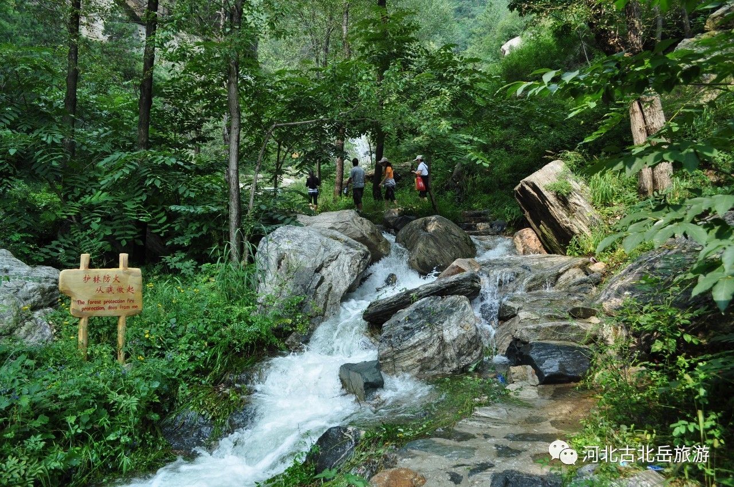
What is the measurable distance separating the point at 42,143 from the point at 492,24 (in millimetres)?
40131

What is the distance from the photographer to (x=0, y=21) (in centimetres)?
1597

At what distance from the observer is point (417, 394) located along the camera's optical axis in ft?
20.6

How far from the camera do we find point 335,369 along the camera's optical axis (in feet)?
23.5

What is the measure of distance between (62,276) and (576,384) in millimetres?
6663

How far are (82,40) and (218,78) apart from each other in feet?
8.56

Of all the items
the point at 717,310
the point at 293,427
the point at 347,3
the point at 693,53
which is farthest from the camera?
the point at 347,3

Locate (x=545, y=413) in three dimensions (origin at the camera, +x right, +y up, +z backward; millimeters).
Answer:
(1922, -1841, -5160)

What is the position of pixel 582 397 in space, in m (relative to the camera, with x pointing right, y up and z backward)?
(2.49, -1.78, -5.52)

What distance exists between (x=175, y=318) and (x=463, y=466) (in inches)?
187

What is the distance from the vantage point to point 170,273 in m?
9.71

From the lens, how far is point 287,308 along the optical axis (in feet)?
26.3

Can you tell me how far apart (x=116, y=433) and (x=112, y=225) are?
15.7 feet

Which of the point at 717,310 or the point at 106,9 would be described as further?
the point at 106,9

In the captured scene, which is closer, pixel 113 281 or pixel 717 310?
pixel 717 310

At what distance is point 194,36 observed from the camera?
32.1ft

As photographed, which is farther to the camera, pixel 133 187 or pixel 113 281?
pixel 133 187

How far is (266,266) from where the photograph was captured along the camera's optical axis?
28.2 feet

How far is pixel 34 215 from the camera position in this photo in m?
8.70

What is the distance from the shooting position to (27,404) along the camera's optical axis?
4.93 m

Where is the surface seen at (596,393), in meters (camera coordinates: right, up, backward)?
(2.62, -1.72, -5.47)

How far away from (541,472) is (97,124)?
10653mm

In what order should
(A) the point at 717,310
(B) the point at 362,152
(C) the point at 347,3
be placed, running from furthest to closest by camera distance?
(B) the point at 362,152
(C) the point at 347,3
(A) the point at 717,310
